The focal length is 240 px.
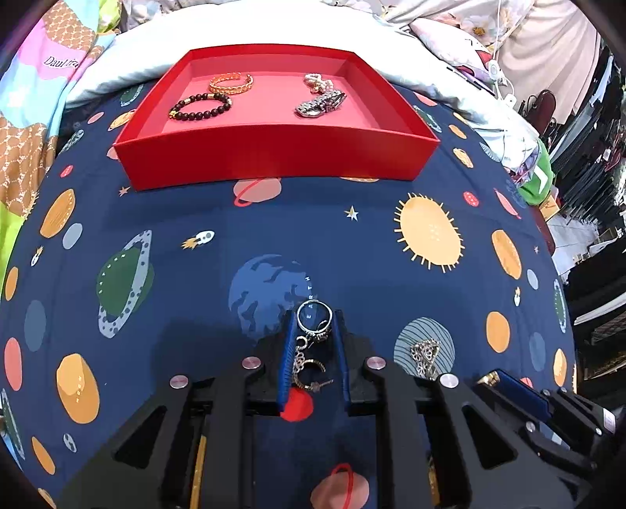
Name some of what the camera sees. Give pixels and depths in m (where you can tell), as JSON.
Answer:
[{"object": "red tray", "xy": [274, 159], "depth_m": 0.155}, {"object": "silver watch", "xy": [321, 104], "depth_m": 0.219}, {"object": "gold bangle", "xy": [231, 83]}, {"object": "dark bead bracelet", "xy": [200, 108]}]

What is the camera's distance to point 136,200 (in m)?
0.14

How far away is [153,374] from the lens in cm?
10.0

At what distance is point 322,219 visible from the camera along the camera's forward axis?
16.3 cm

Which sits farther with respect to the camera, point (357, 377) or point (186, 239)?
point (186, 239)

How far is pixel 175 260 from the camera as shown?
132 millimetres

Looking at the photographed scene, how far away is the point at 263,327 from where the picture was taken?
0.412 feet

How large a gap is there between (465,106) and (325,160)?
16.61 inches

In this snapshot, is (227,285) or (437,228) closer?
(227,285)

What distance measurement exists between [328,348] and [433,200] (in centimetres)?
15.9

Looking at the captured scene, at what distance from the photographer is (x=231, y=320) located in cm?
12.4

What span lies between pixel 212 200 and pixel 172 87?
174 millimetres

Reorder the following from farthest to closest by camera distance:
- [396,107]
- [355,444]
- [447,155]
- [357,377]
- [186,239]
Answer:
[447,155]
[396,107]
[186,239]
[355,444]
[357,377]

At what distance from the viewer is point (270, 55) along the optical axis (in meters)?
0.25

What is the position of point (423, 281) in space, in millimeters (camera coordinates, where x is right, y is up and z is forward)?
(78, -19, 156)

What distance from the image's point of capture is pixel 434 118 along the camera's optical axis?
296 millimetres

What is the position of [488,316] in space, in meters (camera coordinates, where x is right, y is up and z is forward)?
(0.143, -0.050, 0.153)

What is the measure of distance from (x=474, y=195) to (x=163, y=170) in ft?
0.97
